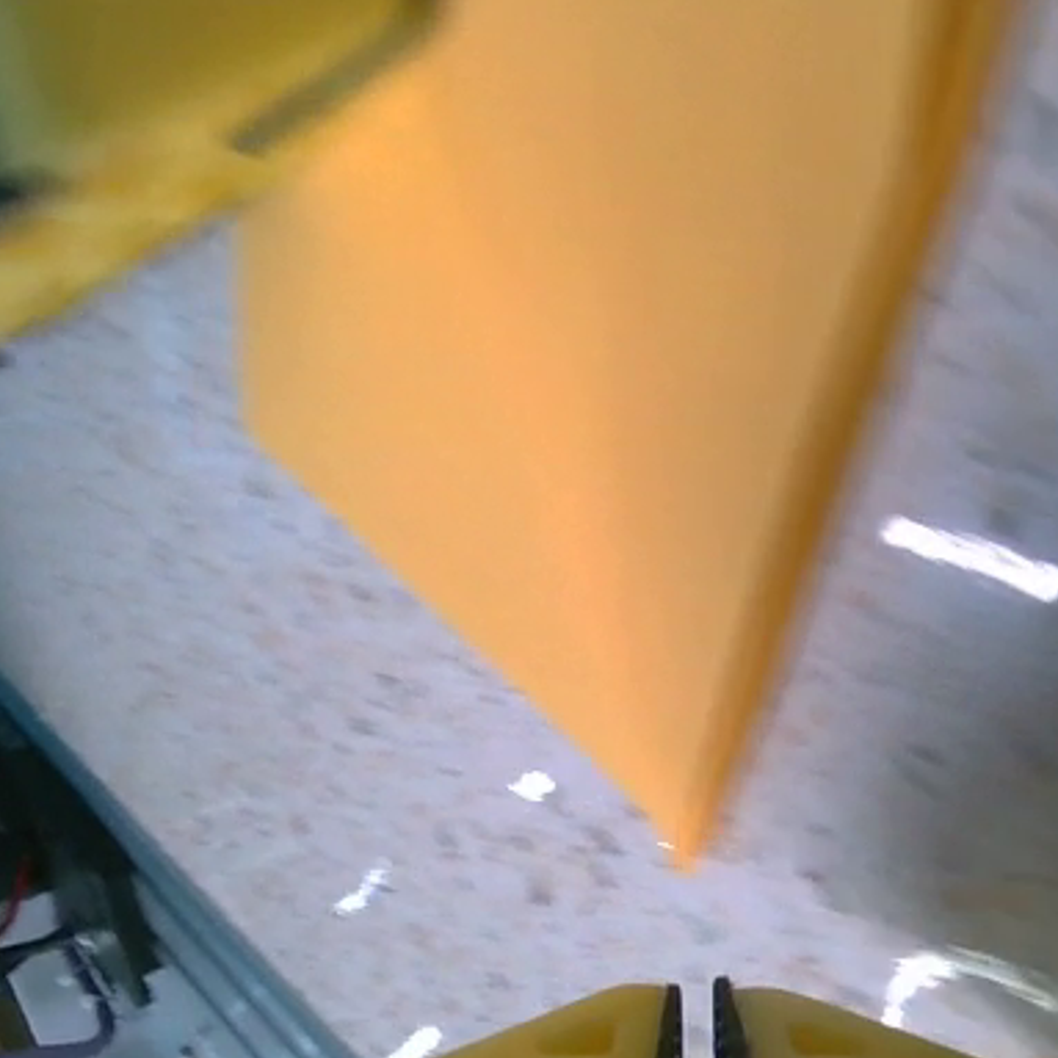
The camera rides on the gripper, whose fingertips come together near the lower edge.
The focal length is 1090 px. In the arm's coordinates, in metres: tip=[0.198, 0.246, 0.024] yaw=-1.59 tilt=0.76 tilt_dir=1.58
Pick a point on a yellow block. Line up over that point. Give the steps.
Yellow block: pixel (578, 291)
Where the gripper would land: (838, 920)
Offset right in the image ~ -0.033 m
Offset up in the image ~ 0.055 m
Image right, in the arm's axes = (cos(yaw), sin(yaw)) = (cos(-1.59), sin(-1.59)) = (-0.019, -1.000)
Image up, in the arm's axes = (-sin(yaw), cos(yaw)) = (1.000, -0.019)
Move = offset right * image right + offset up * image up = -0.033 * (-0.019, -1.000) + 0.055 * (1.000, -0.019) = (0.056, 0.032) m
Target = tip + move = (0.198, 0.246) + (0.056, 0.032) = (0.254, 0.278) m
Length of the move = sqrt(0.056**2 + 0.032**2) = 0.064 m
Lined up to begin with (within 0.02 m)? 0.064 >= 0.02, so no
